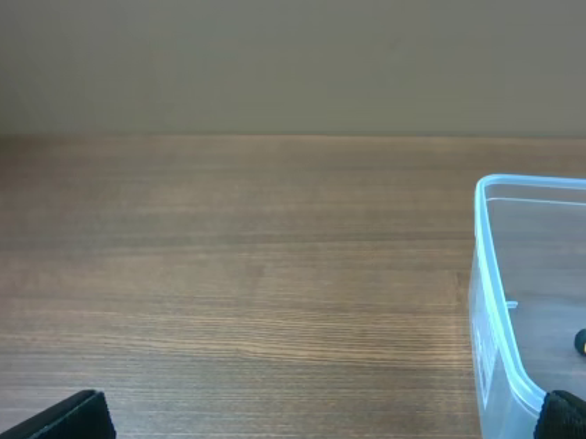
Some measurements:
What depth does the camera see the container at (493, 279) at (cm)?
22.1
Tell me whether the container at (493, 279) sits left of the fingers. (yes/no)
no
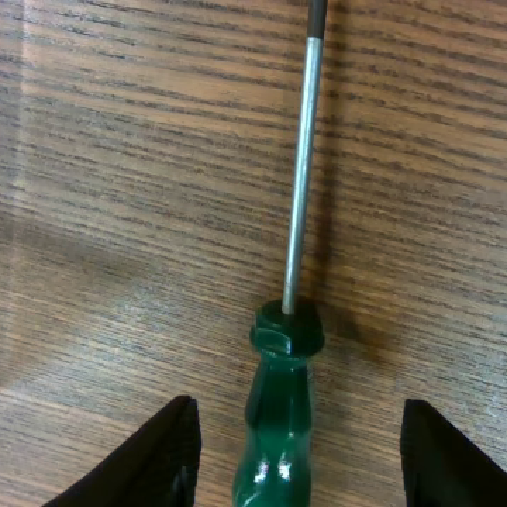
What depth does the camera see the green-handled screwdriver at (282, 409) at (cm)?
9.9
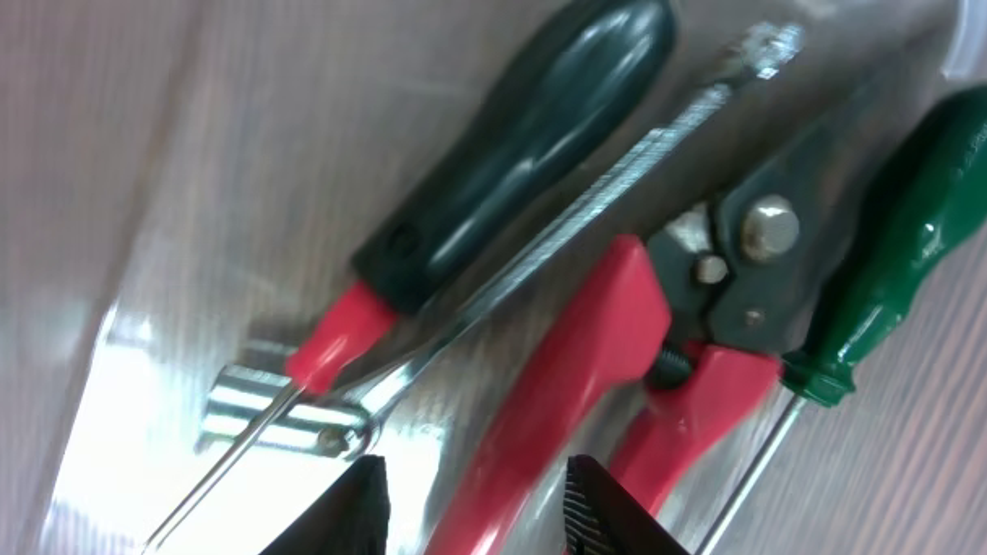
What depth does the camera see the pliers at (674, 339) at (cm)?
10.8
